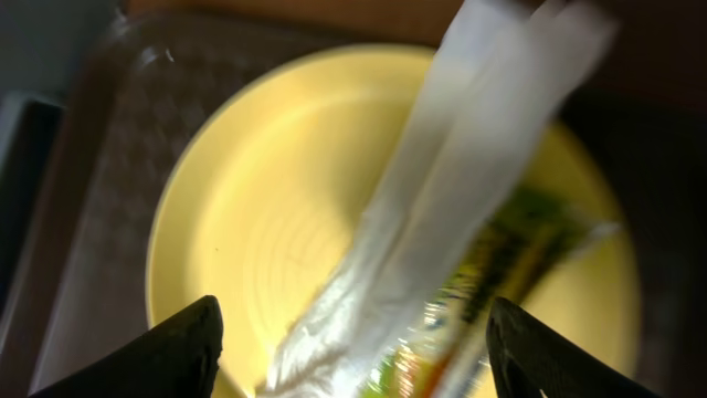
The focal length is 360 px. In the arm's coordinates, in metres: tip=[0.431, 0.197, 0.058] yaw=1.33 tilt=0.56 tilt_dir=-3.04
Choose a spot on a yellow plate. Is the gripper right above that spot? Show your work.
Yellow plate: pixel (278, 170)
Going straight down, the gripper lands at: (377, 294)
Offset right in the image ≈ -0.046 m
Offset up in the image ≈ 0.053 m
Image right, in the arm's axes = (cos(yaw), sin(yaw)) = (cos(1.33), sin(1.33)) = (0.238, 0.971)
Image up, in the arm's axes = (-sin(yaw), cos(yaw)) = (-0.971, 0.238)
Move = offset right × image right + offset up × image up = -0.046 × (0.238, 0.971) + 0.053 × (-0.971, 0.238) = (-0.062, -0.032) m
Target = tip + move = (0.431, 0.197) + (-0.062, -0.032) = (0.369, 0.165) m
Length of the move = √((-0.062)² + (-0.032)²) = 0.070 m
Lined up (within 0.02 m)? 0.070 ≥ 0.02, so no
